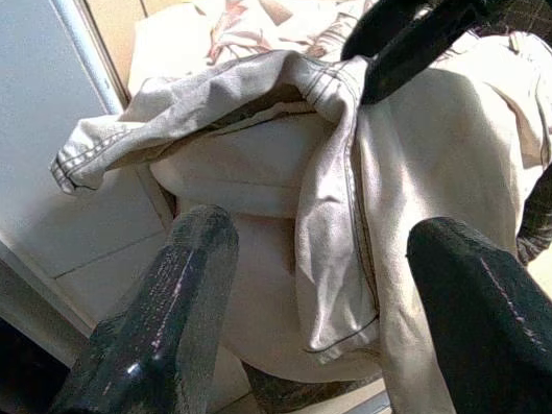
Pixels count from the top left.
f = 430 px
How far does pixel [421, 1] lie from the point of view of this shot? I need it in cm. A rough figure will do. Digits only.
24
How far does pixel [108, 83] lie from the point of view of this shot? I need it in cm. A rough figure will do. Digits only.
32
How far does pixel [230, 279] lie from the point of view of this shot? I need it in cm. A rough figure will do. Digits only.
10
How far does pixel [536, 107] lie from the point of view of this shot? I need it in cm. A rough figure will do. Digits only.
34
How far does pixel [550, 146] lie from the point of view of this shot? I need it in cm. A rough figure will do. Digits only.
35
